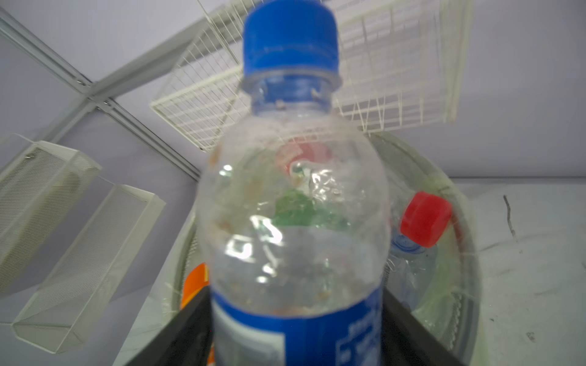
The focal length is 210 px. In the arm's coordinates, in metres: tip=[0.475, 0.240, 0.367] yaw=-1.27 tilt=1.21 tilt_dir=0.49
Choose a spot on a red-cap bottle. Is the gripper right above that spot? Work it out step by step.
Red-cap bottle: pixel (425, 218)
Where the gripper would land: (382, 340)
Gap right in the picture ≈ 0.074 m
Gap up in the picture ≈ 0.042 m
Picture right, in the arm's axes = (cos(yaw), sin(yaw)) = (cos(-1.27), sin(-1.27)) = (0.296, -0.955)
Picture up, in the arm's axes = (-sin(yaw), cos(yaw)) = (0.955, 0.296)
Move = gap right · picture right + gap up · picture up = 0.074 · (0.296, -0.955) + 0.042 · (0.955, 0.296) = (0.062, -0.058) m
New position = tip + move = (0.475, 0.240) + (0.062, -0.058) = (0.537, 0.182) m
Distance to move = √(0.062² + (-0.058)²) = 0.085 m
Lined up (within 0.02 m)? 0.085 ≥ 0.02, so no
